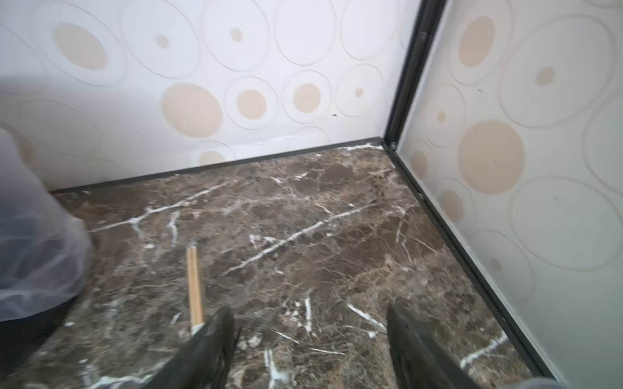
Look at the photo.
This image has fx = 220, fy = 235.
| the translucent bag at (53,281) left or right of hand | Left |
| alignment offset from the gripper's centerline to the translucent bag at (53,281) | Left by 31.0 cm, down by 11.6 cm |
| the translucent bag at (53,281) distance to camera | 26.0 cm |
